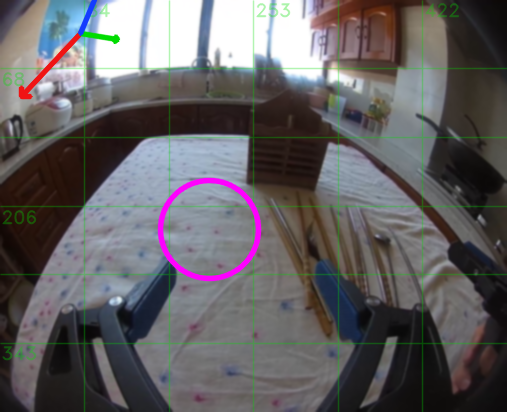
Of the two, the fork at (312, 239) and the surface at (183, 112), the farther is the surface at (183, 112).
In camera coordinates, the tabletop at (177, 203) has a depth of 302 mm.
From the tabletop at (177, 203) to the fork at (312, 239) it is 213 mm.
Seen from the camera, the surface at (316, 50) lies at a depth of 1273 mm.
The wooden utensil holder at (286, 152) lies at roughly 334 mm from the camera.
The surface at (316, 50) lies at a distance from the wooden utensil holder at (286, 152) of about 1762 mm.
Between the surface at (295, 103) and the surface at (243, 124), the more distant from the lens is the surface at (243, 124).
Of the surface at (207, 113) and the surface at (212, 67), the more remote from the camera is the surface at (212, 67).
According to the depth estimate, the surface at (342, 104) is 1109 mm from the camera.
